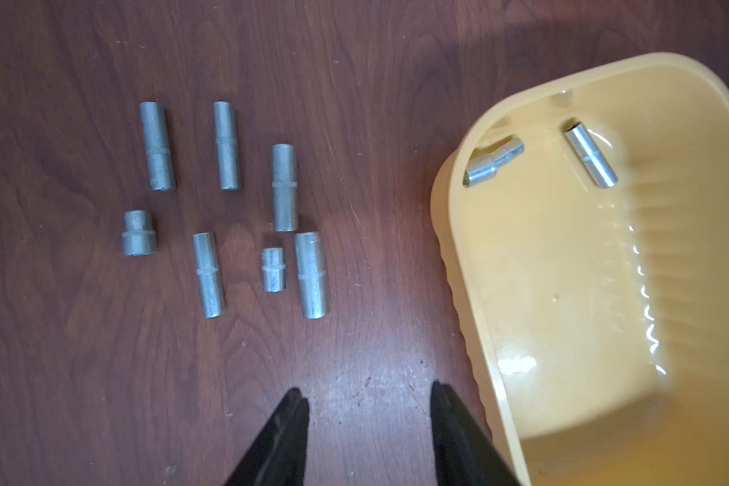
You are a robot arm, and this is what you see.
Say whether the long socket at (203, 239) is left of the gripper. Yep
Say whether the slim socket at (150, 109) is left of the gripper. Yep
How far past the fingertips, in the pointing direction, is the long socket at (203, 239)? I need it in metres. 0.094 metres
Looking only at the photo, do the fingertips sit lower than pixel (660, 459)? Nope
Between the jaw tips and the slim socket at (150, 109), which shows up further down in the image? The jaw tips
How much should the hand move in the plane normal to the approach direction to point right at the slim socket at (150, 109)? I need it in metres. 0.126 metres to the left, then 0.057 metres up
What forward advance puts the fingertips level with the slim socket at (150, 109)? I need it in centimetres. 12.0 centimetres
